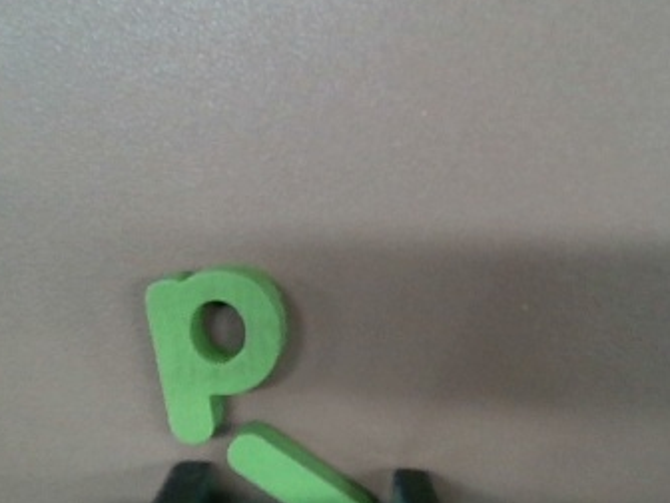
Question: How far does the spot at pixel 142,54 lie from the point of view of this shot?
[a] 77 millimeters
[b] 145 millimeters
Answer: [b] 145 millimeters

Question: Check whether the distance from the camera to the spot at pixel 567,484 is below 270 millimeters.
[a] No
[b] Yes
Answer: [b] Yes

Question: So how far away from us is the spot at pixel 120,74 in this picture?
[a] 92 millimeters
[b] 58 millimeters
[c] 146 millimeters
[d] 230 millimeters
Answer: [c] 146 millimeters

